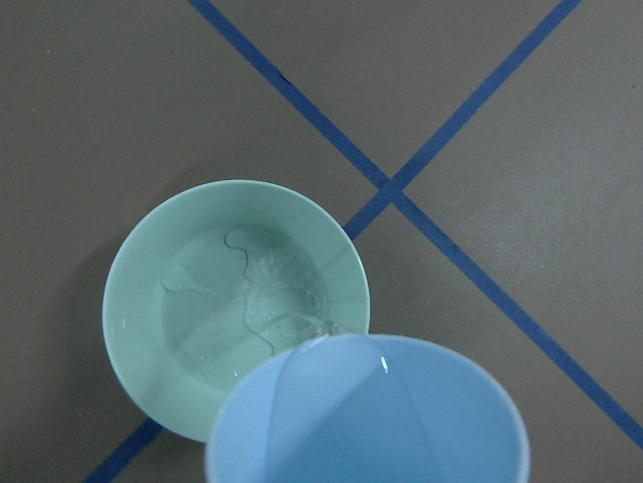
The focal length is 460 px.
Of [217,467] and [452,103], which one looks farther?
[452,103]

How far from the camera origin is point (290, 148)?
0.275 meters

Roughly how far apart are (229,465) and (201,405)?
0.068m

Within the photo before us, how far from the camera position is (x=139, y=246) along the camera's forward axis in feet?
0.705

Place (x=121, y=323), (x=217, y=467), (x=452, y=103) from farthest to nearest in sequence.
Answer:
(x=452, y=103), (x=121, y=323), (x=217, y=467)

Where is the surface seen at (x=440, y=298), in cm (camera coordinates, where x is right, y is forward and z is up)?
(6.9, 27.1, -3.4)

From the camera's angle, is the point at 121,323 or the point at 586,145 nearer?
the point at 121,323

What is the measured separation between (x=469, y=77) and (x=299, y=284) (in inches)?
6.97

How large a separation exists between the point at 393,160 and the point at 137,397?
0.622ft

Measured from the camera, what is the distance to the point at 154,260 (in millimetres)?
228

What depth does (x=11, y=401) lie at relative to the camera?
0.747ft

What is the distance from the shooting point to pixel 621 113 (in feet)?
1.035

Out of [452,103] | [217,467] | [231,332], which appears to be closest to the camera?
[217,467]

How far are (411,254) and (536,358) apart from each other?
9.5cm

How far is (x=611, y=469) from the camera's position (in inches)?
10.48

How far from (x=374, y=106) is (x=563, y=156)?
0.422ft

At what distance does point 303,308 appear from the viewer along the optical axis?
0.825ft

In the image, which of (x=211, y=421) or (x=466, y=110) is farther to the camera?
(x=466, y=110)

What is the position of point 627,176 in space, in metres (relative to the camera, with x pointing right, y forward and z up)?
(0.203, 0.306, 0.042)

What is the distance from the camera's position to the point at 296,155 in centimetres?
27.5

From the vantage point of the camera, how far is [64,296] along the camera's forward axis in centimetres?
24.1

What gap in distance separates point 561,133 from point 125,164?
0.896ft

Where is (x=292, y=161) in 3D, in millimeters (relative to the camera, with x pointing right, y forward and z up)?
(-17, 274, 46)
